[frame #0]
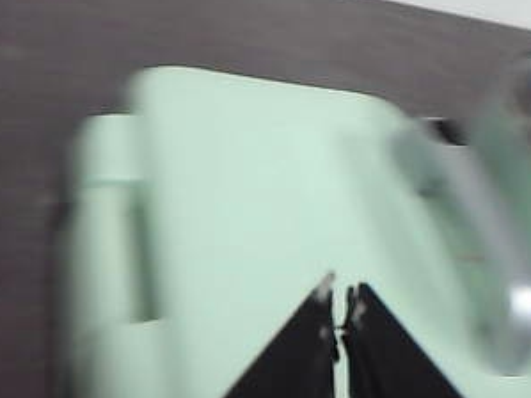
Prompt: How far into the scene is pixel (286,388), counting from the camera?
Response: The distance between the lens and pixel (286,388) is 3.6 in.

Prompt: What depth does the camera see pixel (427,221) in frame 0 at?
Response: Measured from the camera, pixel (427,221) in frame 0 is 16.0 in away.

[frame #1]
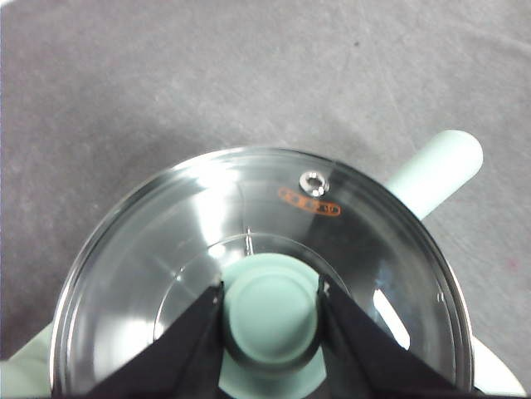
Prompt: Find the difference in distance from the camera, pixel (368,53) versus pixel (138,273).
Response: Behind pixel (138,273), at a greater camera distance, sits pixel (368,53), by 9.0 in.

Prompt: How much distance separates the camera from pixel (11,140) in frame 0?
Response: Looking through the camera, pixel (11,140) in frame 0 is about 18.9 in away.

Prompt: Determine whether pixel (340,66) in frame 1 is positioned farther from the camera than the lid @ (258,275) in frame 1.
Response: Yes.

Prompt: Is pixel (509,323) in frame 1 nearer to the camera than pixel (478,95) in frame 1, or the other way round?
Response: Measured from the camera, the closer of pixel (478,95) in frame 1 and pixel (509,323) in frame 1 is pixel (509,323) in frame 1.

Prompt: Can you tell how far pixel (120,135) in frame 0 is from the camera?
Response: The distance from the camera to pixel (120,135) in frame 0 is 15.5 in.

